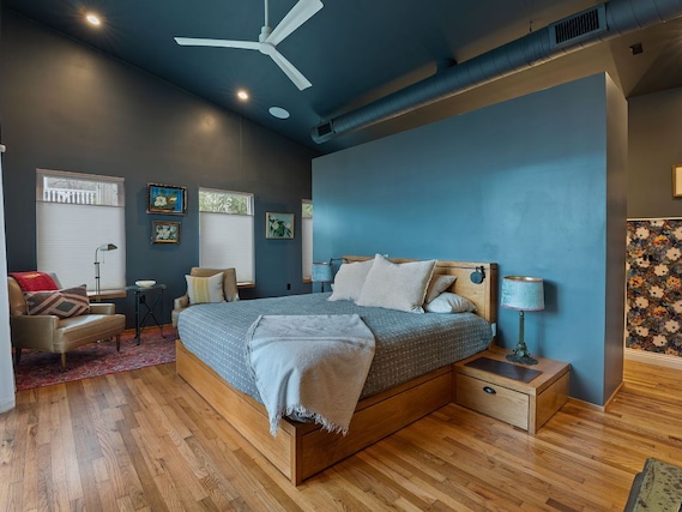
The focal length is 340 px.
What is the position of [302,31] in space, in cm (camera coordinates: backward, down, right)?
(-356, -235, -40)

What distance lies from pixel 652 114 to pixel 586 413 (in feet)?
11.0

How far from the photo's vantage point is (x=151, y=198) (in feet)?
16.7

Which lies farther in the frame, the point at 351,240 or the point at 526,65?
the point at 351,240

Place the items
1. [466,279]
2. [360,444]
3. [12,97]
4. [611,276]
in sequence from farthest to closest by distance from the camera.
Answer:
[12,97]
[466,279]
[611,276]
[360,444]

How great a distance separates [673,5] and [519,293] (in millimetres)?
2137

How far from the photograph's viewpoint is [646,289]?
3.60 m

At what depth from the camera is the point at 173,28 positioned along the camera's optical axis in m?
4.01

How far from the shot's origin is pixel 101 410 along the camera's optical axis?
2602 millimetres

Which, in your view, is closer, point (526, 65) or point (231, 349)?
point (231, 349)

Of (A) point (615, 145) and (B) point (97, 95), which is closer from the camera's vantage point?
(A) point (615, 145)

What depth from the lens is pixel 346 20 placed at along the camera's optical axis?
3337mm

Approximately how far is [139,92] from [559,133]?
213 inches

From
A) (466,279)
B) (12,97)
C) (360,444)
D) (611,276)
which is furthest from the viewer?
(12,97)

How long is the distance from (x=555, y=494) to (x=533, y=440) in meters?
0.52

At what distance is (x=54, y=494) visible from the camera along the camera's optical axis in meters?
1.72

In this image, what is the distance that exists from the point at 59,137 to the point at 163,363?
3.29 metres

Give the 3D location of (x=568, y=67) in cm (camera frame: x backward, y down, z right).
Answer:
(-329, -184, 223)

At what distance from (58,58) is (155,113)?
1182mm

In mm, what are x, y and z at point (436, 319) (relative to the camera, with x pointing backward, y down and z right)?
(-2721, 511, 772)

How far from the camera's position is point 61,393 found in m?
2.91

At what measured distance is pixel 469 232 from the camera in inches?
133

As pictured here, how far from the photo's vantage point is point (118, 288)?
490 cm
